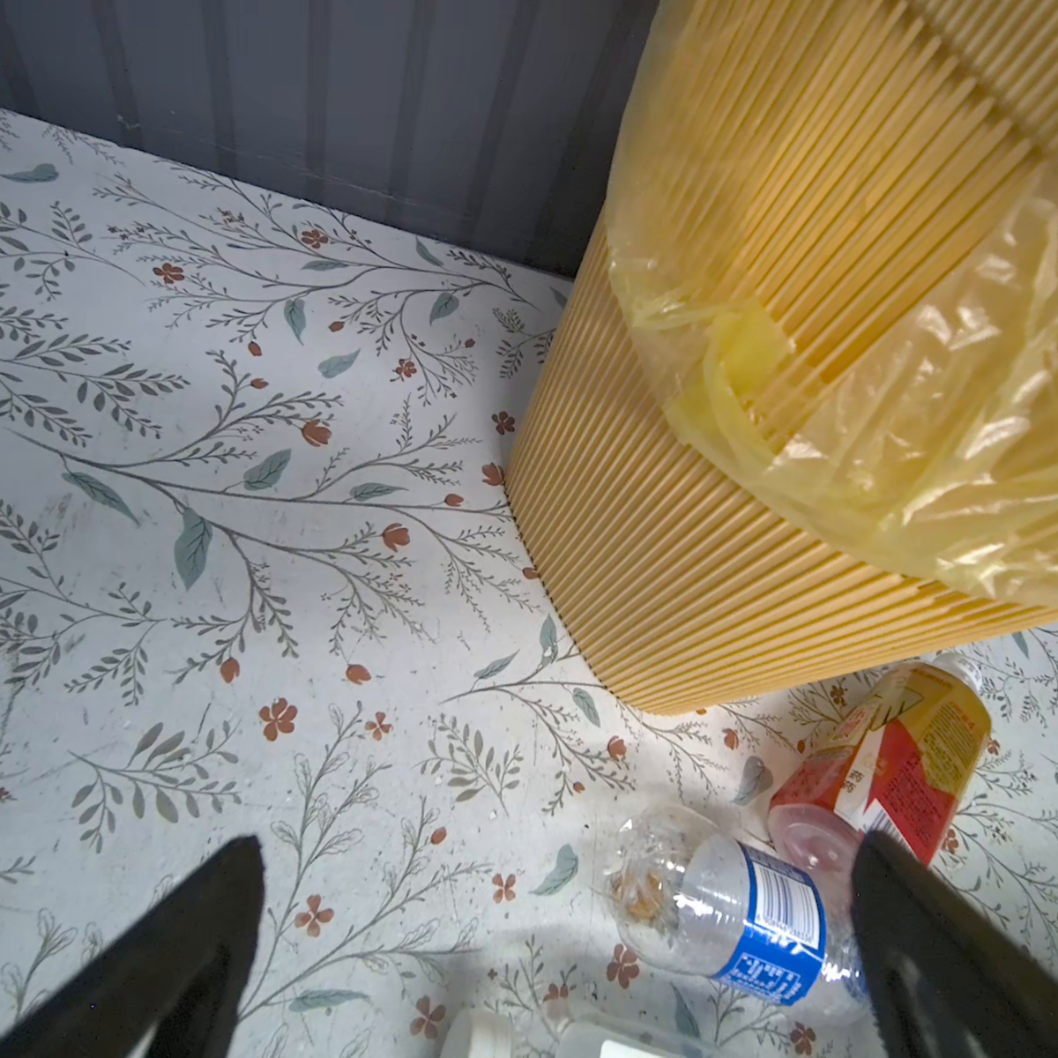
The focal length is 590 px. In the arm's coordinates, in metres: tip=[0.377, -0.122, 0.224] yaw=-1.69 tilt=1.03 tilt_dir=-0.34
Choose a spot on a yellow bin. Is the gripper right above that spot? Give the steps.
Yellow bin: at (807, 367)
Spot straight below the gripper: (388, 894)
Gap right in the picture ≈ 0.067 m
Gap up in the picture ≈ 0.110 m
Picture right, in the arm's axes = (cos(yaw), sin(yaw)) = (cos(-1.69), sin(-1.69)) = (-0.119, -0.993)
Picture up, in the arm's axes = (-sin(yaw), cos(yaw)) = (0.993, -0.119)
Move = gap right × picture right + gap up × picture up = 0.067 × (-0.119, -0.993) + 0.110 × (0.993, -0.119) = (0.101, -0.080) m
New position = tip + move = (0.377, -0.122) + (0.101, -0.080) = (0.478, -0.202) m
Distance to move = √(0.101² + (-0.080)²) = 0.129 m
Lined up (within 0.02 m)? 0.129 ≥ 0.02, so no
